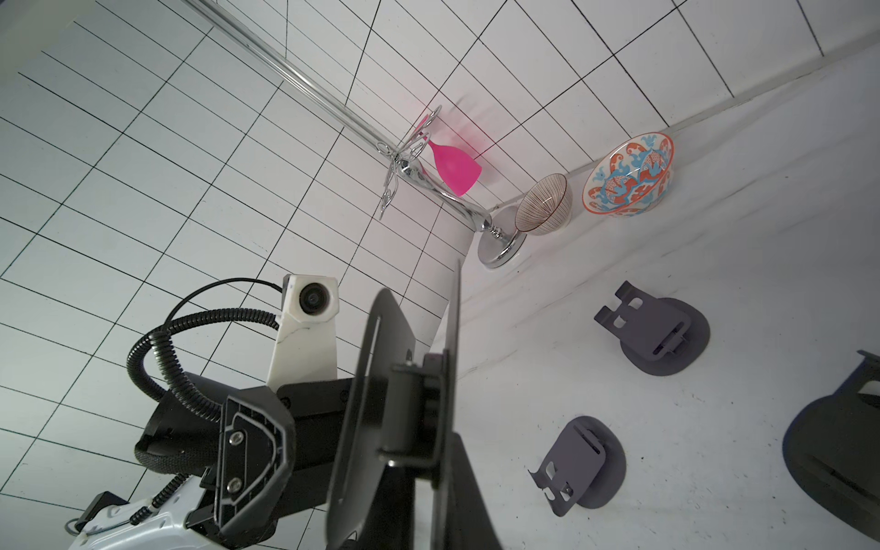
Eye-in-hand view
From where the picture was taken, the blue-and-orange bowl seen at (628, 182) is about 18.3 in away.
The image puts the grey stand seen at (582, 470) at a depth of 13.0 in.
Judging from the image, the grey stand seen at (582, 470) is about 4.0 in long.
